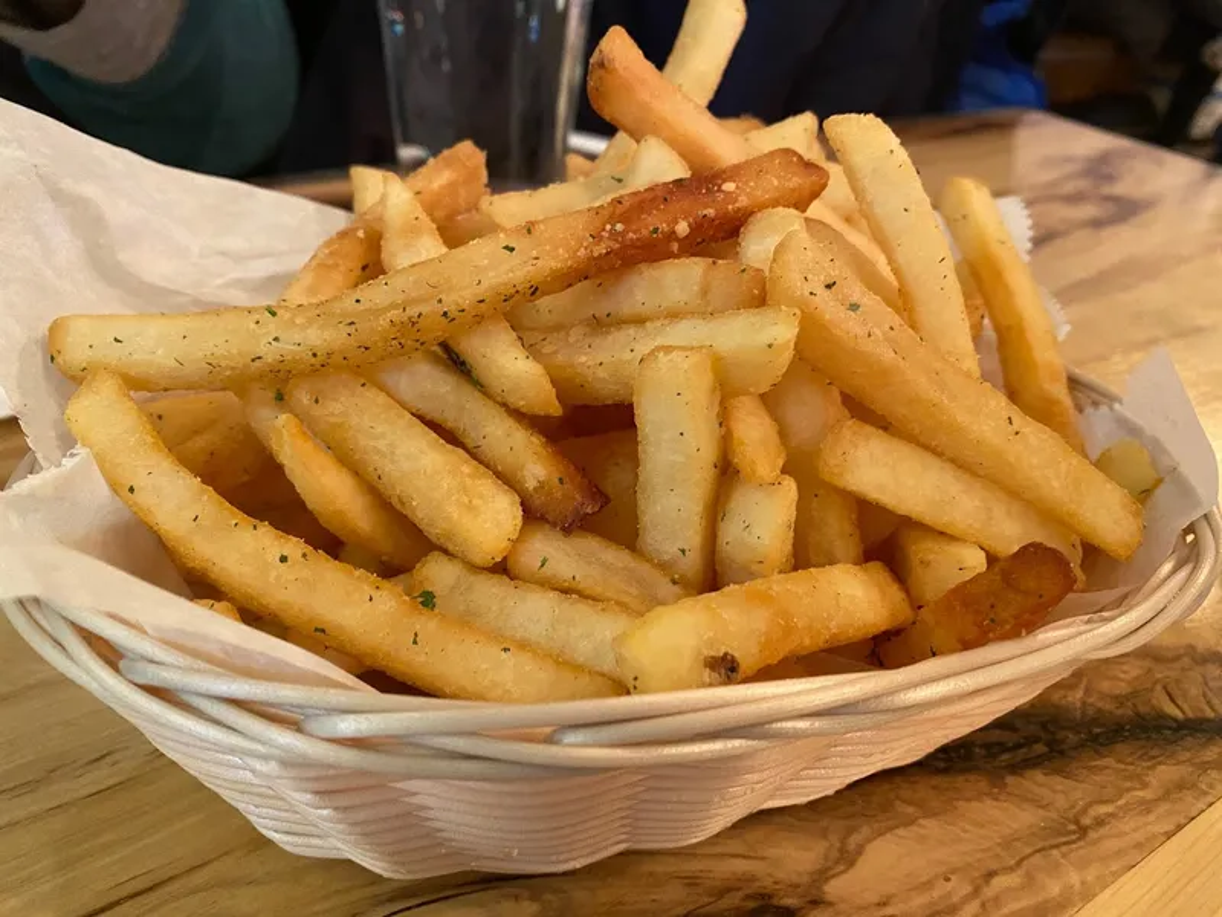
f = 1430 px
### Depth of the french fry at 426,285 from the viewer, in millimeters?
Around 221 mm

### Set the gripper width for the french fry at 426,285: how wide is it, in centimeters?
Around 1.2 cm

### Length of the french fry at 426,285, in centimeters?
Around 12.0 cm

